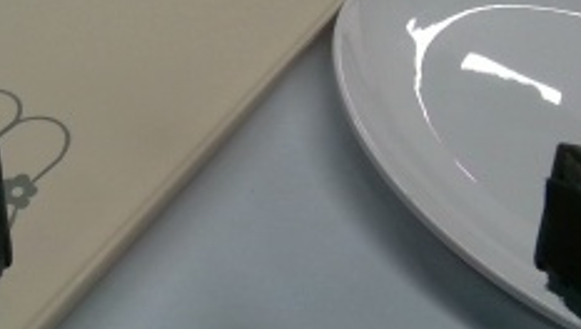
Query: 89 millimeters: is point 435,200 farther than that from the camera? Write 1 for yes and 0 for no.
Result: 1
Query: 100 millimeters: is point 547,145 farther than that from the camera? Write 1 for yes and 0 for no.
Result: 1
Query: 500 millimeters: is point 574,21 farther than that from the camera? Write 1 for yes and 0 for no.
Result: 0
